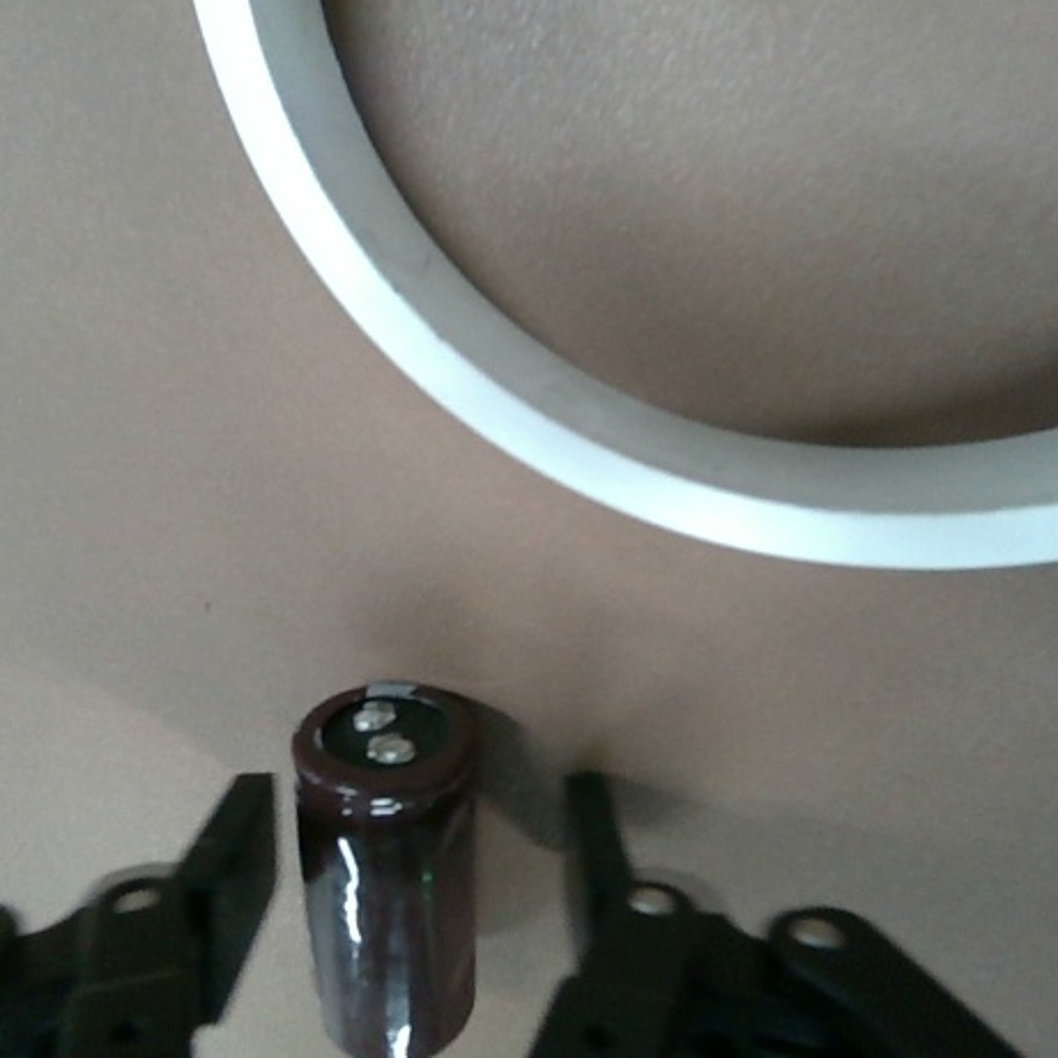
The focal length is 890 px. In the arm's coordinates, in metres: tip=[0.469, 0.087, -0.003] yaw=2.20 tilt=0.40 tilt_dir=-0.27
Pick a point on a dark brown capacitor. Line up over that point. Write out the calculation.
Dark brown capacitor: at (389, 872)
Where the gripper would land: (416, 852)
Gap right in the image ≈ 0.006 m, after correcting for the viewing angle (in raw pixels, the point is left of the landing spot)
Gap up in the image ≈ 0.017 m, after correcting for the viewing angle (in raw pixels, the point is below the landing spot)
Image right, in the arm's axes = (cos(yaw), sin(yaw)) = (cos(2.20), sin(2.20)) = (-0.589, 0.808)
Image up, in the arm's axes = (-sin(yaw), cos(yaw)) = (-0.808, -0.589)
Move = gap right · image right + gap up · image up = 0.006 · (-0.589, 0.808) + 0.017 · (-0.808, -0.589) = (-0.017, -0.005) m
Goal = tip + move = (0.469, 0.087) + (-0.017, -0.005) = (0.452, 0.082) m
Length of the move = √((-0.017)² + (-0.005)²) = 0.018 m
Lined up to begin with (within 0.02 m)? 0.018 < 0.02, so yes
